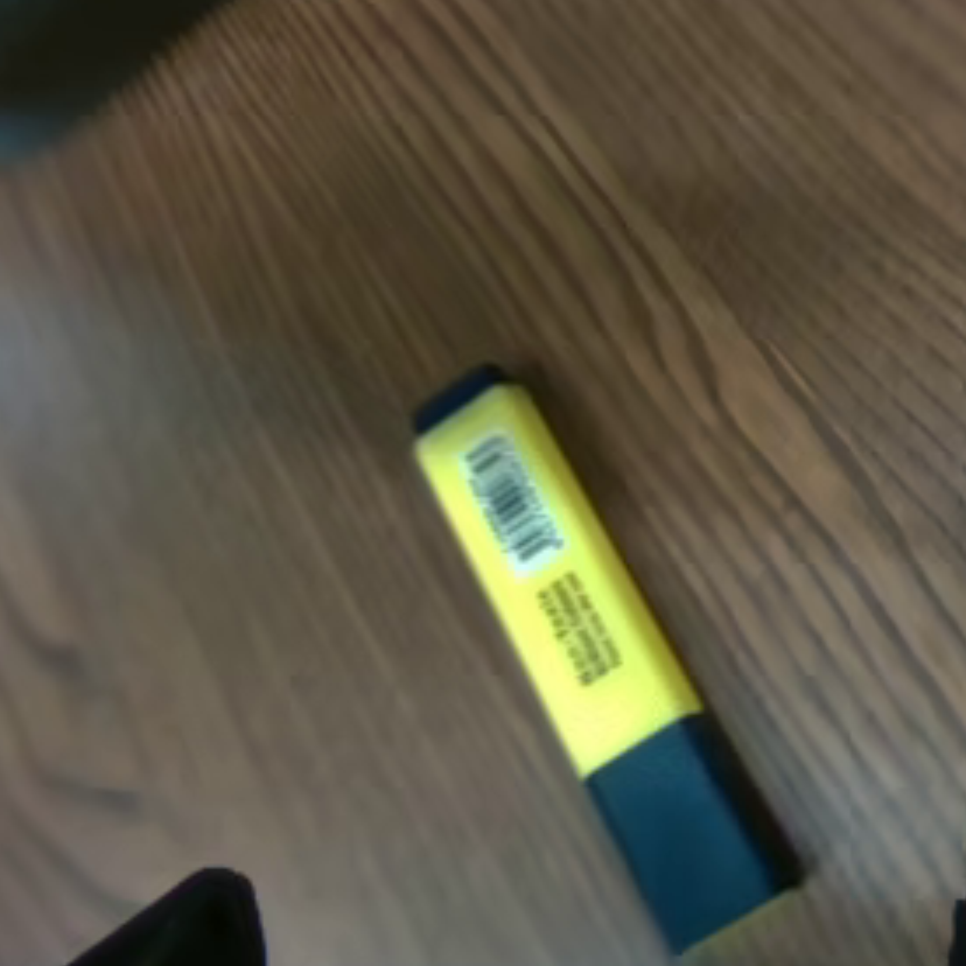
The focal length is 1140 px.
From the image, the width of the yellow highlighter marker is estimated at 2.4 centimetres.
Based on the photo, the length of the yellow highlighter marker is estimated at 11.1 centimetres.
